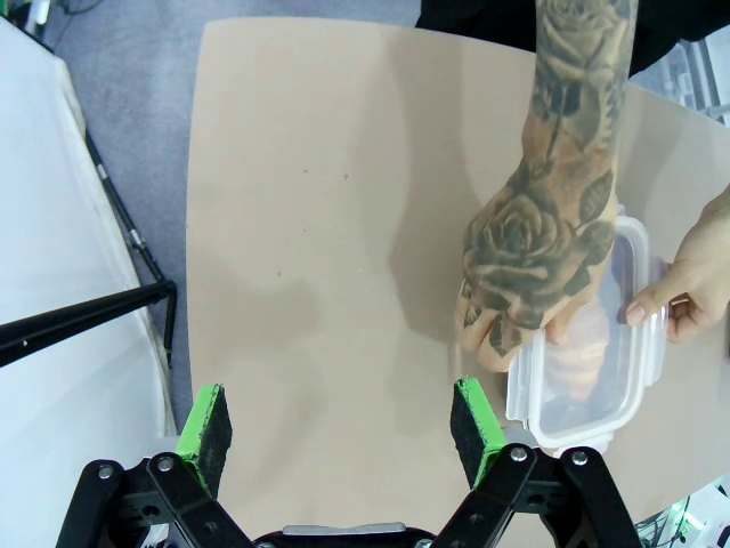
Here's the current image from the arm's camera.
Please tell me the depth of point (264, 408) as seen from the camera.
A. 8.3in
B. 13.3in
B. 13.3in

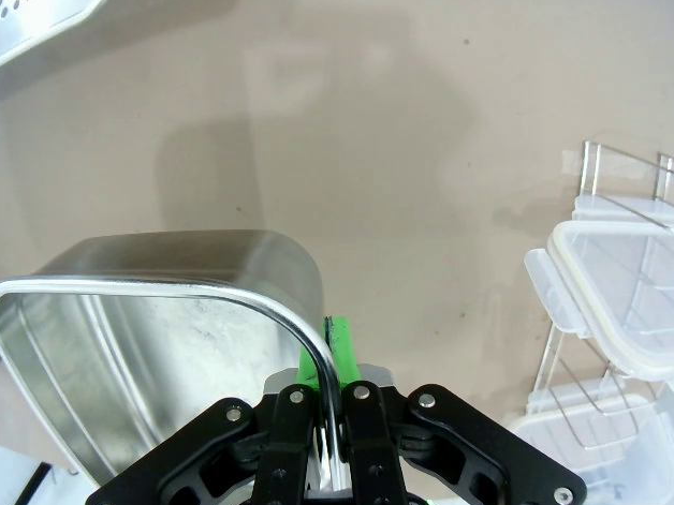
Please tell me the depth of point (84, 100) as seen from the camera.
A. 9.5in
B. 13.5in
C. 6.7in
A. 9.5in

